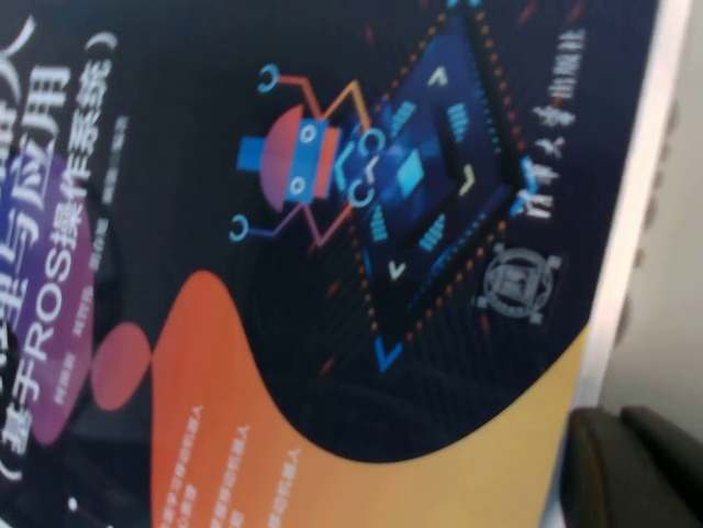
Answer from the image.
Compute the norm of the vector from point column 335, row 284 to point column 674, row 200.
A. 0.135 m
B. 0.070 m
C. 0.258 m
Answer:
B
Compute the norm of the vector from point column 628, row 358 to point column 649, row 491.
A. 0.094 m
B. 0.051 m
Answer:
B
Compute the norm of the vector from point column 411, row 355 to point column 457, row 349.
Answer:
0.010 m.
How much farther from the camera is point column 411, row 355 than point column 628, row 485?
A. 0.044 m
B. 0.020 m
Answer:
A
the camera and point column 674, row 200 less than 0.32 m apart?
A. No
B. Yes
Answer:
B
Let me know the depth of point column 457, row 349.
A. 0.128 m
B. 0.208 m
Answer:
A
